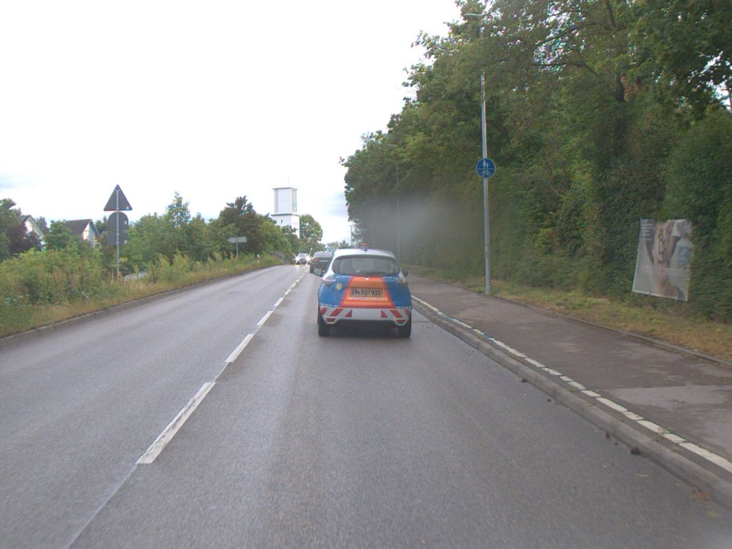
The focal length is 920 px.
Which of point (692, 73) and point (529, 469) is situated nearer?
point (529, 469)

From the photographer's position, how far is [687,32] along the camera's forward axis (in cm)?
1401

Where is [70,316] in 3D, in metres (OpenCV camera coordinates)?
(-6.04, 0.81, 18.78)

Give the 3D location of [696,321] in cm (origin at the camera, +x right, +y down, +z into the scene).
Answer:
(573, 78, 1614)

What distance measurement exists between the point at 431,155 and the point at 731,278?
30.3m

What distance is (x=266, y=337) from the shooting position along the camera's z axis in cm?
1642

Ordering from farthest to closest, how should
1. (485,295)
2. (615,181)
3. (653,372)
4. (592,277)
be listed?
(485,295), (592,277), (615,181), (653,372)

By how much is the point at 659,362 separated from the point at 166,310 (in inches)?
568

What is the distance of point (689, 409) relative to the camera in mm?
8560

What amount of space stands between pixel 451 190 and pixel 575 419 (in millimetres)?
40645

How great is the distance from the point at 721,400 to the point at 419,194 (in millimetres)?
50273

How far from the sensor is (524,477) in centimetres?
644

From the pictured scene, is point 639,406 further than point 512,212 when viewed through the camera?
No

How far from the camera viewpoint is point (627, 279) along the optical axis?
20.8 m

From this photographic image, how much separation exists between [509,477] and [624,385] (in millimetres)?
4090

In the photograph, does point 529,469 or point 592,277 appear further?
point 592,277

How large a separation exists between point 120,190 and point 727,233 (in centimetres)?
1752

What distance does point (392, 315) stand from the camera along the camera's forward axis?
52.1 feet

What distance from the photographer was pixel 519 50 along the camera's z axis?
22.2 metres

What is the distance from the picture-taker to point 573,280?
25.2m

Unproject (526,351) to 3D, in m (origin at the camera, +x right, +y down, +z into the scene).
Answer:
(2.35, 1.07, 13.62)

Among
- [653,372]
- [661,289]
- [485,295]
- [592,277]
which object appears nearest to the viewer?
[653,372]

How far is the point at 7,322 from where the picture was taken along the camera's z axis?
15.3 meters
